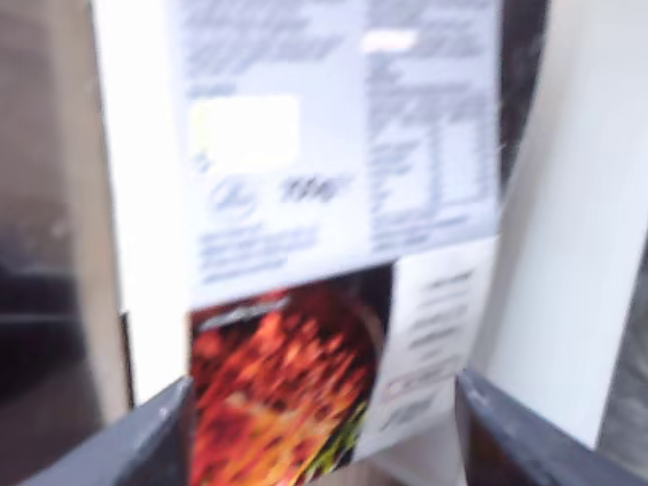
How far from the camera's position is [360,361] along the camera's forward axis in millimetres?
165

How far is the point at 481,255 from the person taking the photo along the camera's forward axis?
186 millimetres

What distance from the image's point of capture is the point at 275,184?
0.141m

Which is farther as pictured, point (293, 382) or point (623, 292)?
point (623, 292)

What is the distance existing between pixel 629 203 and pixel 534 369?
0.074 metres

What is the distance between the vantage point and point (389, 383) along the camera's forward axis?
174 mm

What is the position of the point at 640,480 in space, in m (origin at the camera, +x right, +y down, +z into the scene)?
(0.039, 0.030, 0.092)

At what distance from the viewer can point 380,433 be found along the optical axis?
17.9cm

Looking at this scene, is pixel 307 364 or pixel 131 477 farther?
pixel 307 364

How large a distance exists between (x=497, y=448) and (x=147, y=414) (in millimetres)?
53

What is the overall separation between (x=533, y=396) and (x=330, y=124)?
184 millimetres

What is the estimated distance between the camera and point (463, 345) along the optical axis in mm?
189

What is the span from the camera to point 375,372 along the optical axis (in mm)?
169

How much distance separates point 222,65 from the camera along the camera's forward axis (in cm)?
13.0

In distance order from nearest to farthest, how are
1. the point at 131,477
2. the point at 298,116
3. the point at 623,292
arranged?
the point at 131,477
the point at 298,116
the point at 623,292

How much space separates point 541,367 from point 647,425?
174 millimetres

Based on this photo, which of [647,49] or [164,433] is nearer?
[164,433]

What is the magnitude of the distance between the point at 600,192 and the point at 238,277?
19.1 cm

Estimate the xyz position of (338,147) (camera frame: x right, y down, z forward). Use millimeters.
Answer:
(3, -20, 150)

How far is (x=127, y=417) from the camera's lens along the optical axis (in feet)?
0.365

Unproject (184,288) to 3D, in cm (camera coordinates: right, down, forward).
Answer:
(-2.5, 0.8, 13.2)

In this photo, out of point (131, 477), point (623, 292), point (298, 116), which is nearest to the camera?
point (131, 477)

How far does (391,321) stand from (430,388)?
28 millimetres
